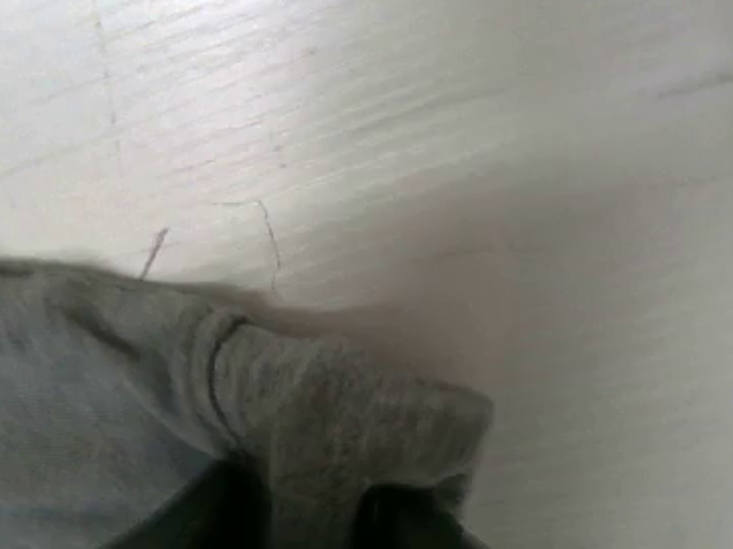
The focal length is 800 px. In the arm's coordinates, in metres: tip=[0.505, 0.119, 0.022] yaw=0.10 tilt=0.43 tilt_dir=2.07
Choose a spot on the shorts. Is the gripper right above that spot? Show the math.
Shorts: pixel (343, 422)
Going straight down, the gripper lands at: (309, 471)
Offset right in the image: about 0.009 m
Offset up in the image: about 0.022 m
Image right, in the arm's axes = (cos(yaw), sin(yaw)) = (cos(0.10), sin(0.10)) = (0.995, 0.100)
Image up, in the arm's axes = (-sin(yaw), cos(yaw)) = (-0.100, 0.995)
Move = offset right * image right + offset up * image up = 0.009 * (0.995, 0.100) + 0.022 * (-0.100, 0.995) = (0.007, 0.023) m
Target = tip + move = (0.505, 0.119) + (0.007, 0.023) = (0.512, 0.142) m
Length of the move = sqrt(0.007^2 + 0.023^2) = 0.024 m
Lined up (within 0.02 m)? 0.024 >= 0.02, so no
